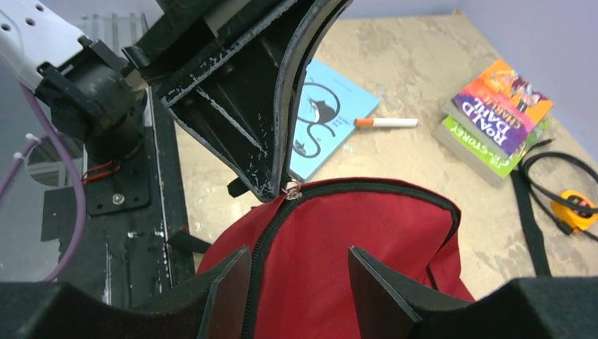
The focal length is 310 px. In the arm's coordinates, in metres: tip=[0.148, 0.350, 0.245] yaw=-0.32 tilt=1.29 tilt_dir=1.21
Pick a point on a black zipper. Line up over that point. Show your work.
Black zipper: at (362, 185)
Spot straight below the gripper: (286, 279)
Offset right in the picture ≈ 0.055 m
Offset up in the picture ≈ 0.067 m
Picture right, in the arm's axes = (cos(yaw), sin(yaw)) = (cos(-0.32), sin(-0.32)) = (0.949, -0.315)
Picture up, in the arm's axes = (-sin(yaw), cos(yaw)) = (0.315, 0.949)
Move = offset right * picture right + offset up * picture up = 0.055 * (0.949, -0.315) + 0.067 * (0.315, 0.949) = (0.073, 0.046) m
Goal = tip + move = (0.148, 0.350) + (0.073, 0.046) = (0.221, 0.396) m
Distance to move = sqrt(0.073^2 + 0.046^2) = 0.086 m
Lined up before the move (within 0.02 m)? 0.086 >= 0.02, so no
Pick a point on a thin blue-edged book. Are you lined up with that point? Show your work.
Thin blue-edged book: at (337, 102)
Spot straight below the gripper: (286, 279)
Offset right in the picture ≈ 0.095 m
Offset up in the picture ≈ 0.324 m
Picture right, in the arm's axes = (cos(yaw), sin(yaw)) = (cos(-0.32), sin(-0.32)) = (0.949, -0.315)
Picture up, in the arm's axes = (-sin(yaw), cos(yaw)) = (0.315, 0.949)
Move = offset right * picture right + offset up * picture up = 0.095 * (0.949, -0.315) + 0.324 * (0.315, 0.949) = (0.192, 0.278) m
Goal = tip + move = (0.148, 0.350) + (0.192, 0.278) = (0.340, 0.628) m
Distance to move = sqrt(0.192^2 + 0.278^2) = 0.338 m
Lined up (within 0.02 m)? 0.338 >= 0.02, so no
